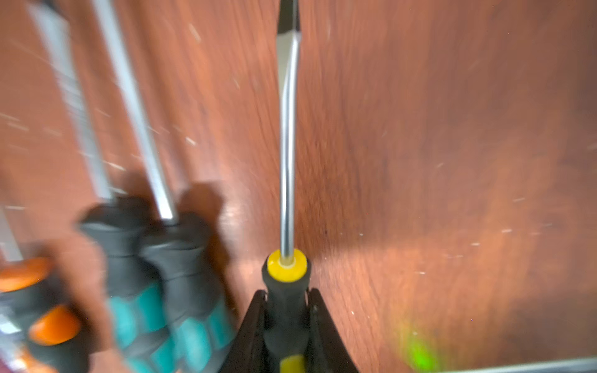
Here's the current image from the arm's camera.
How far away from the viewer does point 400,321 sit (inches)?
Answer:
approximately 5.3 in
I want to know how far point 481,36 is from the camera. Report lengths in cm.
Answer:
approximately 8.6 cm
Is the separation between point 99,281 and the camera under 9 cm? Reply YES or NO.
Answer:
NO
